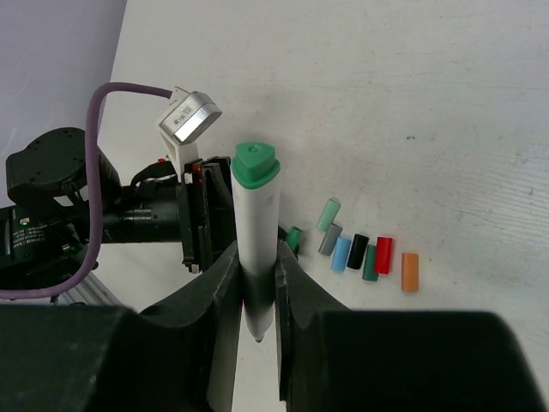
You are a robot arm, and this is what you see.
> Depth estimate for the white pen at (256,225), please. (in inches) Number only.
3.8
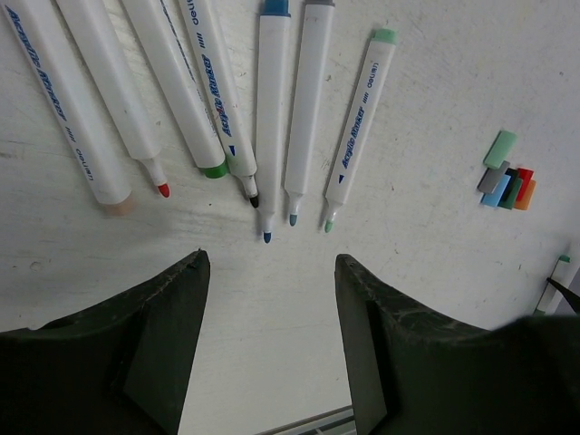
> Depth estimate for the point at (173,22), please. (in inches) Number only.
5.1
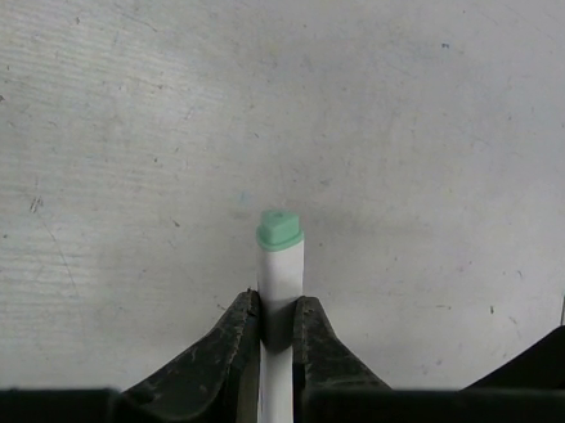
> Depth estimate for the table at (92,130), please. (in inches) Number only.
9.2
